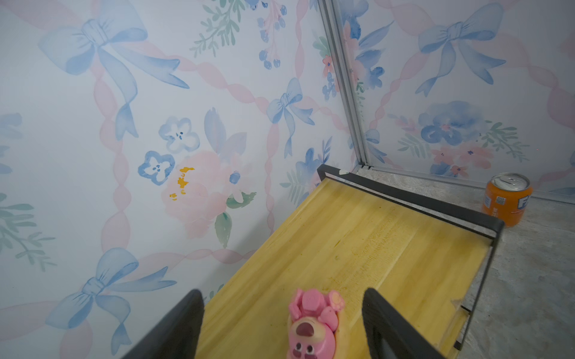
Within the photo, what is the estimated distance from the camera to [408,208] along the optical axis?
0.23 meters

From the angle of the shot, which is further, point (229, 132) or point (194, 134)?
point (229, 132)

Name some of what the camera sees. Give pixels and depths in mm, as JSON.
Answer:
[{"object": "pink bear figurine", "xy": [311, 329], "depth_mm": 154}]

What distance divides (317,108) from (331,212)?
1.510 feet

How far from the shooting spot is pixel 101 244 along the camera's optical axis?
359 millimetres

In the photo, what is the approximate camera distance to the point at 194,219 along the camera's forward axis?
45.8cm

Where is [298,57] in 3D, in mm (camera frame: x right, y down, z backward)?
(44, -331, -561)

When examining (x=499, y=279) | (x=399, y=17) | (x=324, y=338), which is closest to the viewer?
(x=324, y=338)

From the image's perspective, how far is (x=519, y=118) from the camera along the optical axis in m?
0.46

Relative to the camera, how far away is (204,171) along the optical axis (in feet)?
1.49

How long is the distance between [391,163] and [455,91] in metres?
0.32

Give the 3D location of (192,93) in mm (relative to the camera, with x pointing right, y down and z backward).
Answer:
(-185, -173, -410)

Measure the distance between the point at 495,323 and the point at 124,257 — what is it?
0.71 metres

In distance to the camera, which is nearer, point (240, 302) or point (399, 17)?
point (240, 302)

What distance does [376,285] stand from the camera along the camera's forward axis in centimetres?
19.0

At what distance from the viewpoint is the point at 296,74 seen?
568mm

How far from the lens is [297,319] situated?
0.17 m

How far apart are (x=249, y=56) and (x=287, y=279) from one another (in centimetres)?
46.1
